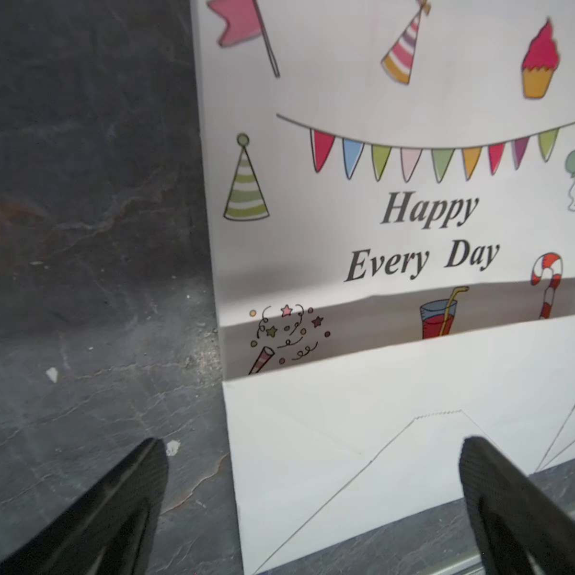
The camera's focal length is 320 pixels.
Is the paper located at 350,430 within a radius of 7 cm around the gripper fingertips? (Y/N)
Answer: N.
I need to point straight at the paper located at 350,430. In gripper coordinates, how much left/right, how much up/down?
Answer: Right 2.3 cm, down 6.1 cm.
